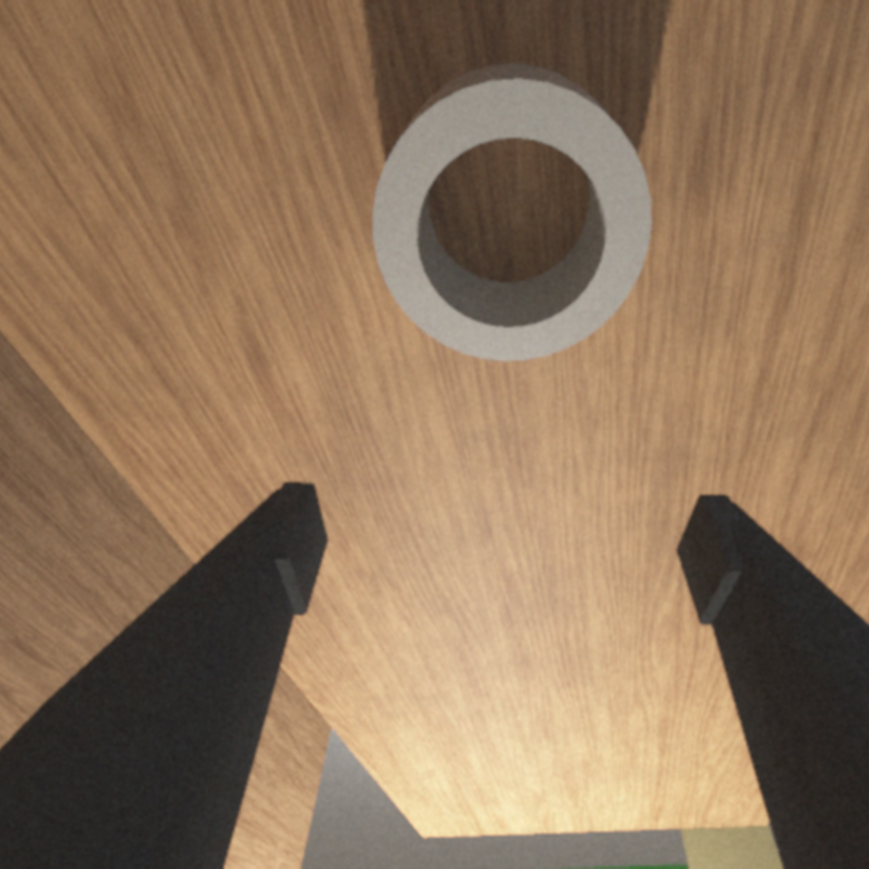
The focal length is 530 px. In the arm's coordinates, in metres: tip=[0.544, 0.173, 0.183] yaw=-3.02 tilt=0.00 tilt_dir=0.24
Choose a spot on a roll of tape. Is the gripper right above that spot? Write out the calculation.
Roll of tape: at (547, 296)
Where the gripper would land: (499, 218)
Error right in the picture ≈ 0.024 m
Error up in the picture ≈ -0.027 m
Picture right, in the arm's axes = (cos(yaw), sin(yaw)) = (cos(-3.02), sin(-3.02)) = (-0.993, -0.121)
Picture up, in the arm's axes = (-sin(yaw), cos(yaw)) = (0.121, -0.993)
Move = error right × picture right + error up × picture up = 0.024 × (-0.993, -0.121) + (-0.027) × (0.121, -0.993) = (-0.027, 0.024) m
New position = tip + move = (0.544, 0.173) + (-0.027, 0.024) = (0.517, 0.197) m
Length of the move = √((-0.027)² + 0.024²) = 0.036 m
Lined up (within 0.02 m)? 0.036 ≥ 0.02, so no
